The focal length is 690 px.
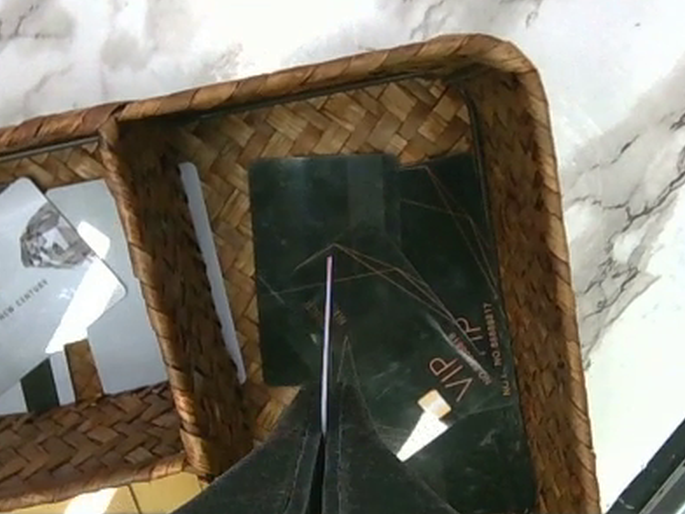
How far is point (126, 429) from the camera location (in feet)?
0.720

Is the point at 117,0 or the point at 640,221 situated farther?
the point at 640,221

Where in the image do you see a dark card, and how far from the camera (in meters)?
[408,326], 0.258 meters

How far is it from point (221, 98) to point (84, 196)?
0.098 metres

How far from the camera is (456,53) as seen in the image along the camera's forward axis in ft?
0.561

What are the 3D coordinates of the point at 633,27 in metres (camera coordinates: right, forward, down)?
(0.105, 0.249, -0.082)

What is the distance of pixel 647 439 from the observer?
27.8 cm

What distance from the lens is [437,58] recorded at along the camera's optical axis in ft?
0.579

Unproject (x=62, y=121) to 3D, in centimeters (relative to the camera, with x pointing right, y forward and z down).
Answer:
(-6.7, 16.9, -3.2)

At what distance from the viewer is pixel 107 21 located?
0.240 m

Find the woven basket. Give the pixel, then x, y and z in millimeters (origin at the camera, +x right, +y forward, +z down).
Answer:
[551, 236], at (56, 185, -5)

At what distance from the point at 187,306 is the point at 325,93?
89 millimetres

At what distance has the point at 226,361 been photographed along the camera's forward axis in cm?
24.4

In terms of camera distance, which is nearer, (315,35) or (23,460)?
(23,460)

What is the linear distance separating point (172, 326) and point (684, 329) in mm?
203

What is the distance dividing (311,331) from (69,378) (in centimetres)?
9.3

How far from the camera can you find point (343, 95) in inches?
9.67

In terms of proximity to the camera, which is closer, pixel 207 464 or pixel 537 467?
pixel 207 464

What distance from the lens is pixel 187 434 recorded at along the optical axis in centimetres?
18.4
